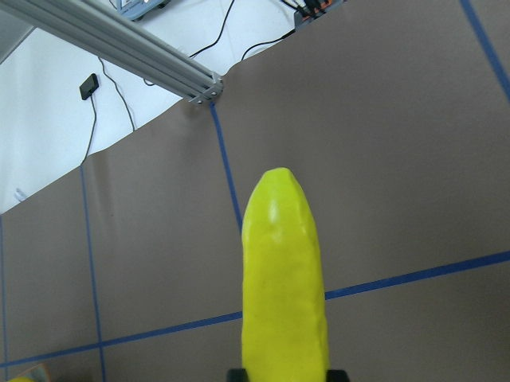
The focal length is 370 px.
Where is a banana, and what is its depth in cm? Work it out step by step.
Pixel: (284, 338)
Opposite edges: (244, 274), (321, 274)
Apparent span = 321 - 244 = 77 px
Actual span ≈ 3.2 cm
Distance from the camera = focal length * actual span / apparent span = 370 * 3.2 / 77 = 15.4 cm
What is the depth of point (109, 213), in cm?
77.4
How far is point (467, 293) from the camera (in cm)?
40.9
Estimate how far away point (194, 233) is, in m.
0.640
